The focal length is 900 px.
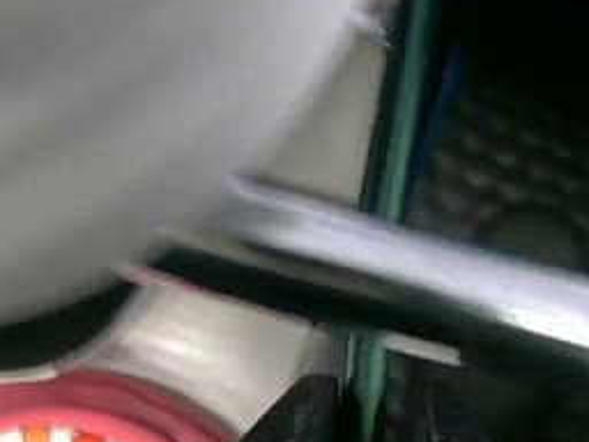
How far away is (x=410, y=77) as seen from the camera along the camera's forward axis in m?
0.16

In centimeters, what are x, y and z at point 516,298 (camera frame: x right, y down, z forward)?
(1.9, 0.7, 7.5)

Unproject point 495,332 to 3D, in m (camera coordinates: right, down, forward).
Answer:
(0.017, 0.009, 0.075)

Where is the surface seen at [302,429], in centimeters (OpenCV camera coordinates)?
(0.1, 2.7, 11.5)

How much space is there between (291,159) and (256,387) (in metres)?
0.07

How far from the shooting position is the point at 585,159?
0.18 m

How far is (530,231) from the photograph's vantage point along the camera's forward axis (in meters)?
0.18

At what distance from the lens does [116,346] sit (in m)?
0.26

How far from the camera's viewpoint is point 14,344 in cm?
18.6

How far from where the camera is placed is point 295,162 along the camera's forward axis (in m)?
0.26

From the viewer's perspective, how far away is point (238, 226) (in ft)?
0.25

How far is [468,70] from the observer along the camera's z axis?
0.591 ft

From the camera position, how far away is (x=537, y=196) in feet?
0.58

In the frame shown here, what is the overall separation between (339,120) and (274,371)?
0.07 metres
